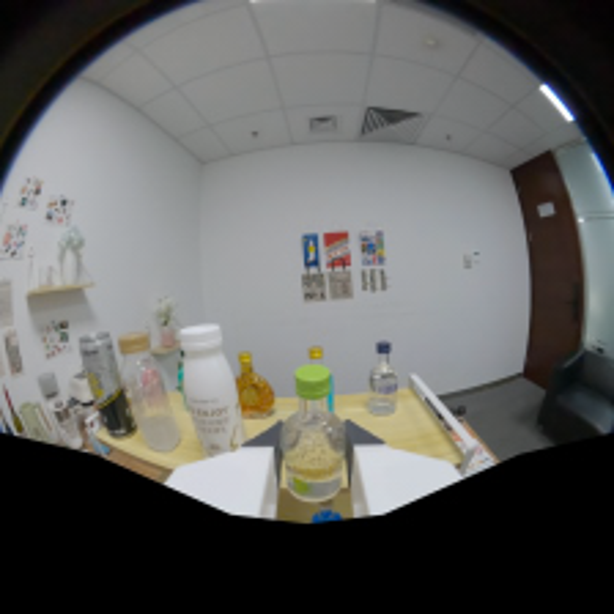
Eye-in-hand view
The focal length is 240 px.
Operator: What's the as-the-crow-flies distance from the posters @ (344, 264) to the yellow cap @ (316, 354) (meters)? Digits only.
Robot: 1.733
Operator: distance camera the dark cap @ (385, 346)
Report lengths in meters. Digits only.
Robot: 0.285
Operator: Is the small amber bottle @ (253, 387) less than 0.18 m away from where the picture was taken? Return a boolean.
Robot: False
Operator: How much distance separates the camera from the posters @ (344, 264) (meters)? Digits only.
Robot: 1.947
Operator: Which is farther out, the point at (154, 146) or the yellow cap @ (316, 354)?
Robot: point at (154, 146)
